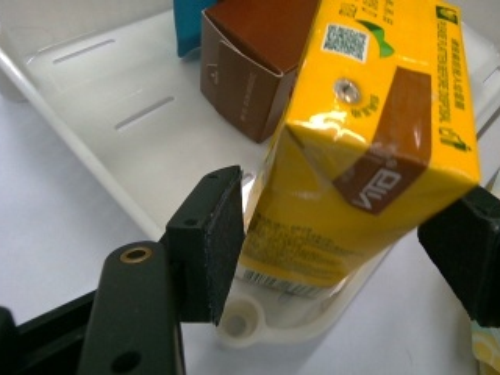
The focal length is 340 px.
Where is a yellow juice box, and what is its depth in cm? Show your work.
Pixel: (358, 147)
Opposite edges: (283, 120), (479, 180)
Size in pixels = sqrt((479 - 283)^2 + (180 - 120)^2) = 205 px
Actual size ≈ 3.7 cm
Distance = focal length * actual size / size in pixels = 340 * 3.7 / 205 = 6.1 cm
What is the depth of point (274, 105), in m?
0.16
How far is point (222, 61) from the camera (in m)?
0.15
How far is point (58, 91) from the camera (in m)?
0.18
